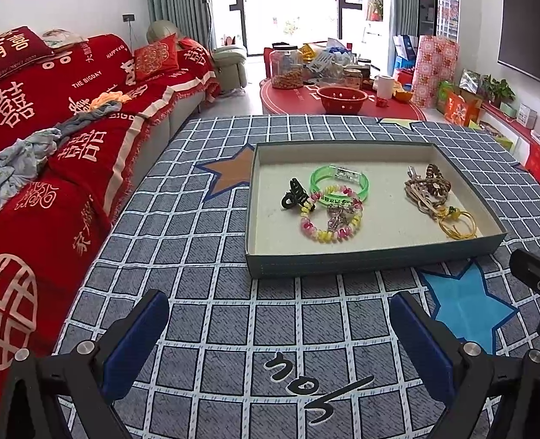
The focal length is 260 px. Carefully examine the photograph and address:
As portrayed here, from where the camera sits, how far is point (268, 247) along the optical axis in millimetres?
270

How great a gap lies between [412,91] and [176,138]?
101.98 inches

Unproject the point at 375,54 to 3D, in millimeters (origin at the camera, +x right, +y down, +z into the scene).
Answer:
(1651, -2611, 3334)

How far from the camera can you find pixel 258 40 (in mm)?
3875

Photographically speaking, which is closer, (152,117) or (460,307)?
(460,307)

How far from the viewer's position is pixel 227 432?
0.465 feet

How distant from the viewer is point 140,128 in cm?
105.3

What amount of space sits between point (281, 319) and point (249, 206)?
11.8 centimetres

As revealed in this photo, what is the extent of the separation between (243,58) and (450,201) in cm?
250.0

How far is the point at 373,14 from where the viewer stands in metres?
3.104

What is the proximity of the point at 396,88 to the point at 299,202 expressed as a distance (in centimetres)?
109.2

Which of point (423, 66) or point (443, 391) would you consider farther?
point (423, 66)

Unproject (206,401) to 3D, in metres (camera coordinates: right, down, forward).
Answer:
(-0.049, 0.137, 0.160)

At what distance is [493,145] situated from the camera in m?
0.435

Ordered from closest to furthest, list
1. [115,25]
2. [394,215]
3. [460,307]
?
[460,307], [394,215], [115,25]

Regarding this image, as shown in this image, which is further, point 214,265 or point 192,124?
point 192,124

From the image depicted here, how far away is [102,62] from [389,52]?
126.60 inches

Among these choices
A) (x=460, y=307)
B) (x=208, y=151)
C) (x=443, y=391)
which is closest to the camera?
(x=443, y=391)

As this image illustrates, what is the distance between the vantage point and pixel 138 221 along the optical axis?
1.045 feet

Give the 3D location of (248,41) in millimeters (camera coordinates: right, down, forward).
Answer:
(-408, -3122, 3882)

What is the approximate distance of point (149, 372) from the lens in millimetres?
177

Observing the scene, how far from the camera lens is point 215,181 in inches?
14.59

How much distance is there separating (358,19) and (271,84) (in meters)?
3.918
